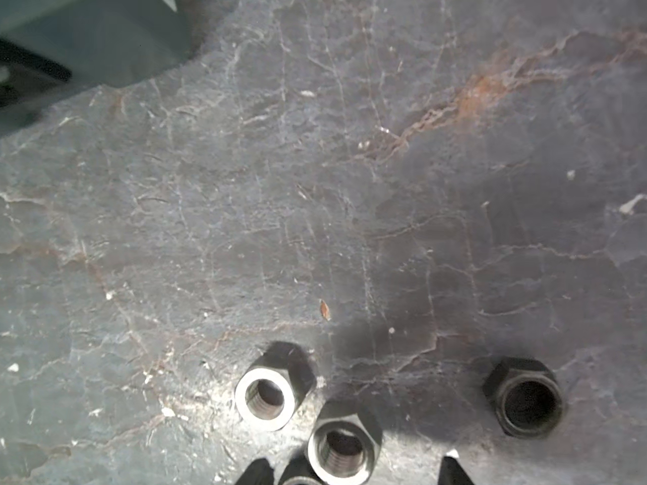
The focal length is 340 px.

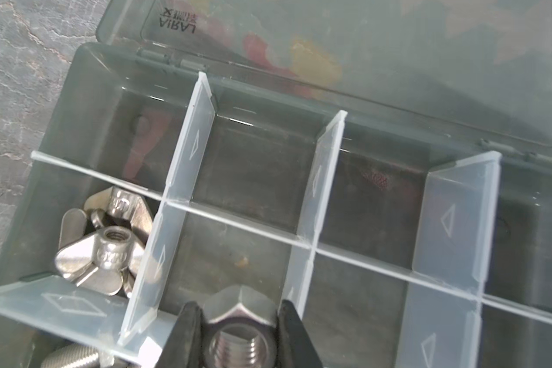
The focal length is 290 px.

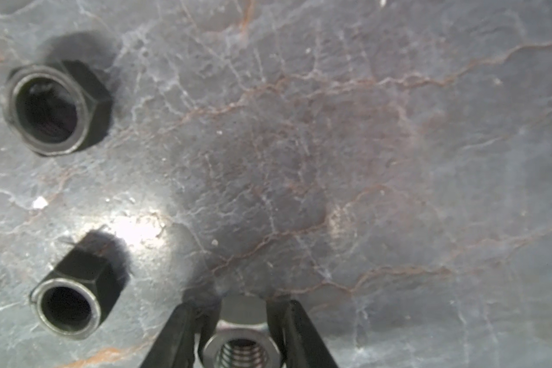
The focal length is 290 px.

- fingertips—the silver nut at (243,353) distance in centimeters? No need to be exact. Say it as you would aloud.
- one centimetre
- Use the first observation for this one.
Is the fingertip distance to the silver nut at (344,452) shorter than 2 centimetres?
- no
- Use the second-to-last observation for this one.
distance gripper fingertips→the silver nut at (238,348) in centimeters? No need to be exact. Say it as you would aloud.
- one centimetre
